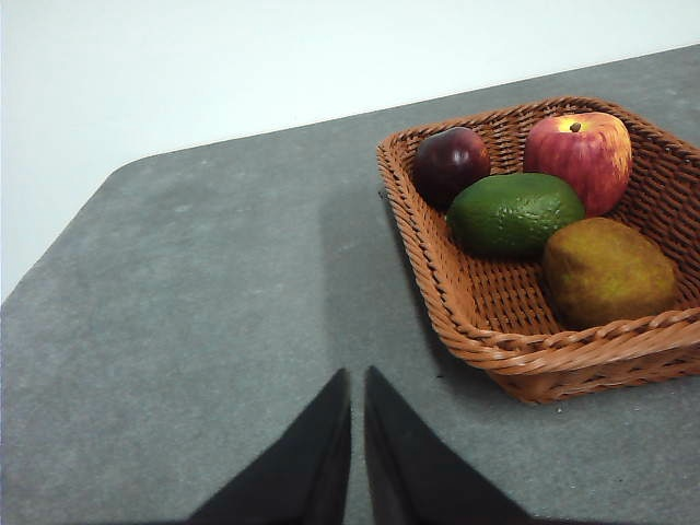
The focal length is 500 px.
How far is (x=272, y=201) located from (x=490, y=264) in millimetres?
257

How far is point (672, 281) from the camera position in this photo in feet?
0.796

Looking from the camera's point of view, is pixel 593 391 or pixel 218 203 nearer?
pixel 593 391

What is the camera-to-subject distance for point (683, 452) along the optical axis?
0.715ft

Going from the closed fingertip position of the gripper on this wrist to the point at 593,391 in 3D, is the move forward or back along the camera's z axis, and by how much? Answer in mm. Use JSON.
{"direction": "forward", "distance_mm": 113}

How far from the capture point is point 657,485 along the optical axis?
0.682 feet

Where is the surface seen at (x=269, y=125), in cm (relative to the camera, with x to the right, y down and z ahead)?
(-12.5, -19.5, 70.2)

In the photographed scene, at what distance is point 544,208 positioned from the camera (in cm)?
30.4

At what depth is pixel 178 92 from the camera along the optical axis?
2.190 ft

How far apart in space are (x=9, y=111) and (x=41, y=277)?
0.337 m

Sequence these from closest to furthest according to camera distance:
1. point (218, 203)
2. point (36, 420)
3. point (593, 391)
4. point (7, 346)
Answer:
point (593, 391)
point (36, 420)
point (7, 346)
point (218, 203)

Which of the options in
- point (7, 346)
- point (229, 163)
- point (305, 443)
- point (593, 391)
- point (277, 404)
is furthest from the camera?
point (229, 163)

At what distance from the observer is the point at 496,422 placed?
0.246m

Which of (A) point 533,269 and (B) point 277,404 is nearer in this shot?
(B) point 277,404

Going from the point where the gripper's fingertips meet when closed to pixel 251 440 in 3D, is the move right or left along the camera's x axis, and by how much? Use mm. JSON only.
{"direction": "left", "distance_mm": 58}

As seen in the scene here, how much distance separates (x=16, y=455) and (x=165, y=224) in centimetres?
27.1

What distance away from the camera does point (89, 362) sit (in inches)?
13.43

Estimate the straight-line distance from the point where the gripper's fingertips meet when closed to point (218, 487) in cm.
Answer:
15.9

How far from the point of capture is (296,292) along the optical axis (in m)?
0.368

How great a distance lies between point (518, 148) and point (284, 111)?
370 millimetres

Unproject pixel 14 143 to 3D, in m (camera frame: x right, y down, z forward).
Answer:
(-0.468, -0.163, 0.678)

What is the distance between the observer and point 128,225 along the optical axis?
52.2 centimetres

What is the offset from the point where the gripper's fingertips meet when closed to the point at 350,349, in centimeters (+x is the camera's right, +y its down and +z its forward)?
(-0.6, 2.4, 18.5)

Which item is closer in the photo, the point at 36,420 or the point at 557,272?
the point at 557,272

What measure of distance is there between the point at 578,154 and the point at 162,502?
0.315 meters

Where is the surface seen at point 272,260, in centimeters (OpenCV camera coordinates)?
(-7.1, -0.2, 41.2)

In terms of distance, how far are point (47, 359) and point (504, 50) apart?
645 millimetres
